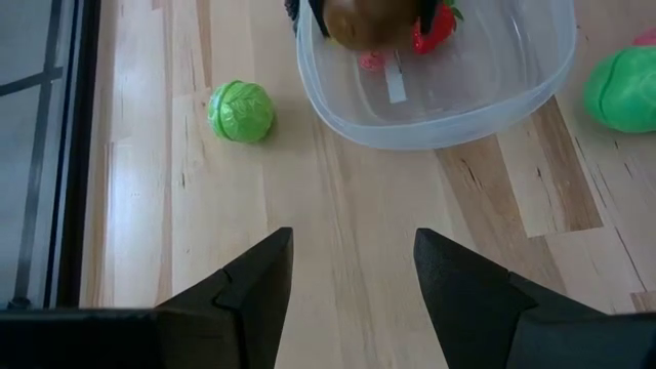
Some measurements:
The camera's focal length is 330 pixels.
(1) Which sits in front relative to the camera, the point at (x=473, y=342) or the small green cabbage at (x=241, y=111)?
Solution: point at (x=473, y=342)
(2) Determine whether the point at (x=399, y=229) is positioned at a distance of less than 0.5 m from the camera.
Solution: yes
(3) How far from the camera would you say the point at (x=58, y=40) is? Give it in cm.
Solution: 37.3
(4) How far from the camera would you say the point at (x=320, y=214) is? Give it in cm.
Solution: 24.6
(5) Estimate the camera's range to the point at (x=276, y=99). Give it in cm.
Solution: 28.5
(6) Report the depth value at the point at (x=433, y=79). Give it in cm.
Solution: 25.2
